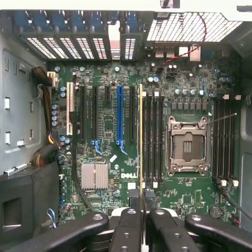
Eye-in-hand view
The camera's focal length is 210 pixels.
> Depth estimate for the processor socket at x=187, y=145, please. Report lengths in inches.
From the lens, the processor socket at x=187, y=145 is about 13.8 inches away.
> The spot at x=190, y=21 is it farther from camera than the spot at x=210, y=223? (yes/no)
yes
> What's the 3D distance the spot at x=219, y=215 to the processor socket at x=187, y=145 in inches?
The segment joining the spot at x=219, y=215 and the processor socket at x=187, y=145 has a length of 5.3 inches.
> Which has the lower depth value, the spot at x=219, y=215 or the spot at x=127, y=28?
In this photo, of the spot at x=219, y=215 and the spot at x=127, y=28, the one closer to the camera is the spot at x=127, y=28.
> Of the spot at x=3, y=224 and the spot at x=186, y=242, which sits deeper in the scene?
Between the spot at x=3, y=224 and the spot at x=186, y=242, the object deeper in the scene is the spot at x=3, y=224.
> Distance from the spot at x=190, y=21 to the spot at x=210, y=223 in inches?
The distance separating the spot at x=210, y=223 and the spot at x=190, y=21 is roughly 9.2 inches.
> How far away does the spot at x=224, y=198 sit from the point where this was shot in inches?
Looking through the camera, the spot at x=224, y=198 is about 14.0 inches away.
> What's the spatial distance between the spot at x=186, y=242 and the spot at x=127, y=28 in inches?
distance from the spot at x=186, y=242 to the spot at x=127, y=28 is roughly 8.9 inches
